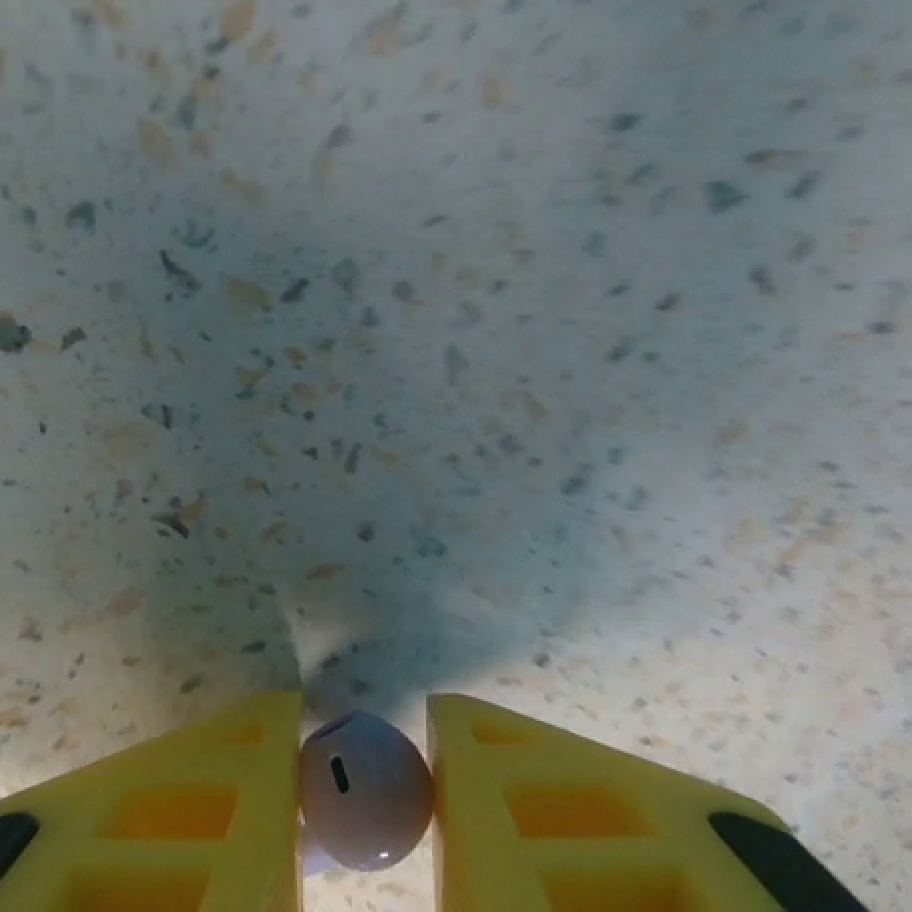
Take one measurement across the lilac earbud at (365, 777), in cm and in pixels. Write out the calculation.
True size ≈ 1.7 cm
Edge pixels: (363, 711), (369, 870)
Size in the image = √((369 - 363)² + (870 - 711)²) = 159 px
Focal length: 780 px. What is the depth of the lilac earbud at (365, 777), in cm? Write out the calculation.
Distance from the camera = focal length · true size / size in the image = 780 · 1.7 / 159 = 8.3 cm
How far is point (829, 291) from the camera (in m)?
0.089
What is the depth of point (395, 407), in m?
0.080
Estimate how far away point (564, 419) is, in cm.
8.7
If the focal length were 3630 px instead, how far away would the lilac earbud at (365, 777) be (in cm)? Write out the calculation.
Distance from the camera = focal length · true size / size in the image = 3630 · 1.7 / 159 = 38.8 cm
